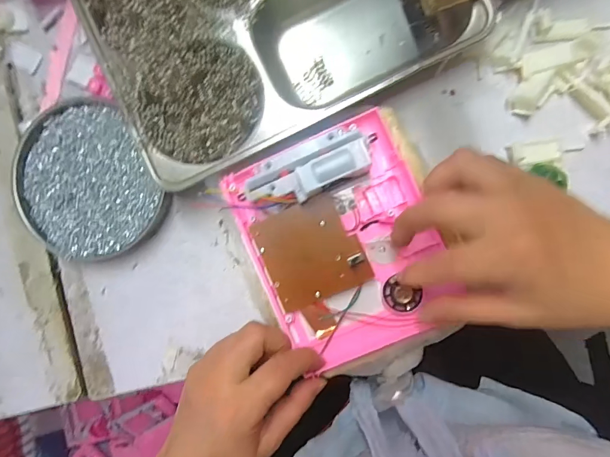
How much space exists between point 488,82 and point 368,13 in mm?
116

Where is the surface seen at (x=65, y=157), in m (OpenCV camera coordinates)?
(-0.206, -0.061, 0.320)

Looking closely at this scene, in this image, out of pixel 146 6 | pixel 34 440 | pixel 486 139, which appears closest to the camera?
pixel 146 6

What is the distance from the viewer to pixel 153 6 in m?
0.273

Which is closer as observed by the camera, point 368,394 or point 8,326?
point 368,394

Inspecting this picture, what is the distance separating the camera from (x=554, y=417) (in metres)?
0.316

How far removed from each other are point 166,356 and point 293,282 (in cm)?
14.5

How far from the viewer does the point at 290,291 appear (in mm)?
286

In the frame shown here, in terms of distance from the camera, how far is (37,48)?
34.8 centimetres

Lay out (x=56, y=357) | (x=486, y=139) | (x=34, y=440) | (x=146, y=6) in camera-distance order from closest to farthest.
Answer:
(x=146, y=6) < (x=486, y=139) < (x=56, y=357) < (x=34, y=440)

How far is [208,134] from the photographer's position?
289 millimetres

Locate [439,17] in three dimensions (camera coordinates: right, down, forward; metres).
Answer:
(0.110, -0.171, 0.303)

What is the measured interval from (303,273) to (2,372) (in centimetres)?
30.6

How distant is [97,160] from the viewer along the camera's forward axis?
1.058 feet

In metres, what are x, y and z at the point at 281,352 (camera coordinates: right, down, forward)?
(-0.017, 0.087, 0.263)

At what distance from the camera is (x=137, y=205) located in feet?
1.057

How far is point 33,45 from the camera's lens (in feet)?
1.139

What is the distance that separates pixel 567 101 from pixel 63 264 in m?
0.458

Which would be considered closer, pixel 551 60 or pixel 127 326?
pixel 551 60

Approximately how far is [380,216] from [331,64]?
137 mm

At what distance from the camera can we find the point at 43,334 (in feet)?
1.116

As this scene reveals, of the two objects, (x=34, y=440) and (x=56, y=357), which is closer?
(x=56, y=357)

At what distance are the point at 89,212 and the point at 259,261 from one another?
16.0 centimetres
